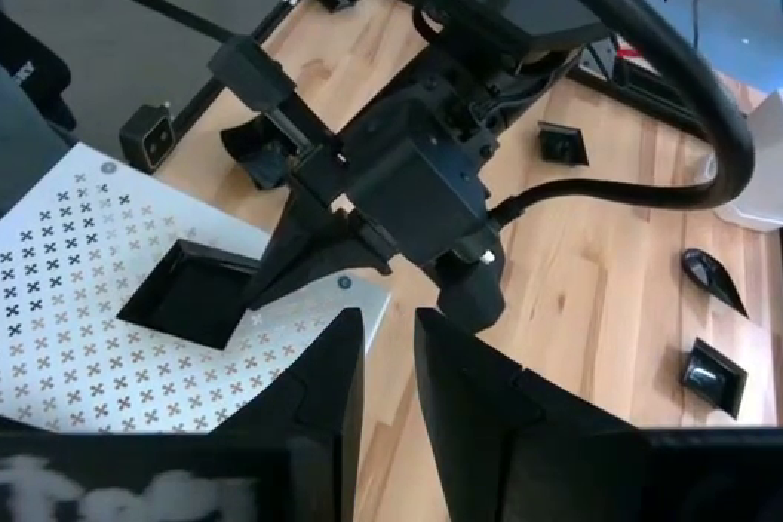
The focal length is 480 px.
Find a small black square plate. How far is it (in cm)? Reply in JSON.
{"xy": [186, 304], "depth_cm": 27.4}
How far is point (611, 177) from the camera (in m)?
0.63
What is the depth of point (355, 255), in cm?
23.7
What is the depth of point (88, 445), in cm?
3.5
